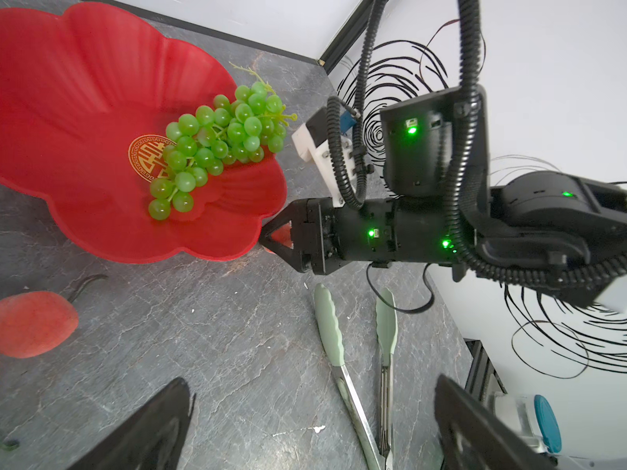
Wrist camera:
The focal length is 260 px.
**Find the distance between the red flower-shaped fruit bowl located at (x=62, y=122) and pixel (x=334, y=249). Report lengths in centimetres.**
The 3D distance between the red flower-shaped fruit bowl located at (x=62, y=122) and pixel (x=334, y=249) comes to 26.1 centimeters.

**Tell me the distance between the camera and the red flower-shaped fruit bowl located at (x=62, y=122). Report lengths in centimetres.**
The distance between the camera and the red flower-shaped fruit bowl located at (x=62, y=122) comes out to 22.9 centimeters.

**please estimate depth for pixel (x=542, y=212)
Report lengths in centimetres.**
From where the picture was taken, pixel (x=542, y=212) is about 15.4 centimeters away.

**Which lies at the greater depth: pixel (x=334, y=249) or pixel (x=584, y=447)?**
Between pixel (x=584, y=447) and pixel (x=334, y=249), the one that lies farther from the camera is pixel (x=584, y=447).

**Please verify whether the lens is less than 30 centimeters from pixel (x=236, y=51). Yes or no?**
no

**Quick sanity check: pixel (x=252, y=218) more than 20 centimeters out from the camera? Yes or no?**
yes

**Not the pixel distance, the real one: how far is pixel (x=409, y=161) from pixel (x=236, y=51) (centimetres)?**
The distance of pixel (x=409, y=161) from pixel (x=236, y=51) is about 39.2 centimeters.

